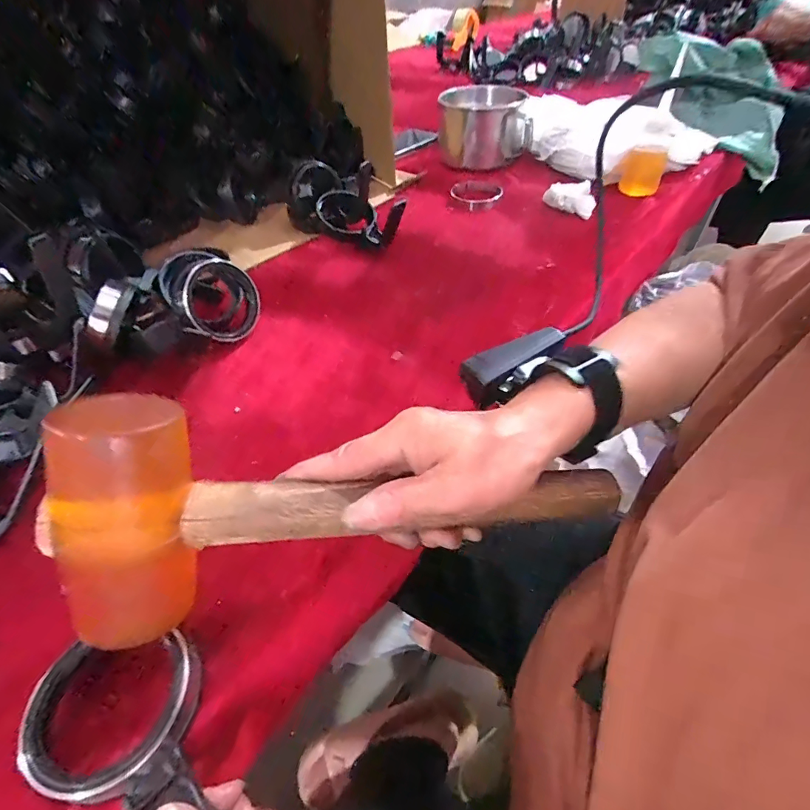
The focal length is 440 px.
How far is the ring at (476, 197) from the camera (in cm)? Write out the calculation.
Opposite edges: (449, 191), (502, 196)
Real span ≈ 7.3 cm
Span in the image = √((502 - 449)² + (196 - 191)²) = 53 px
Distance from the camera = focal length · real span / span in the image = 440 · 7.3 / 53 = 60.6 cm
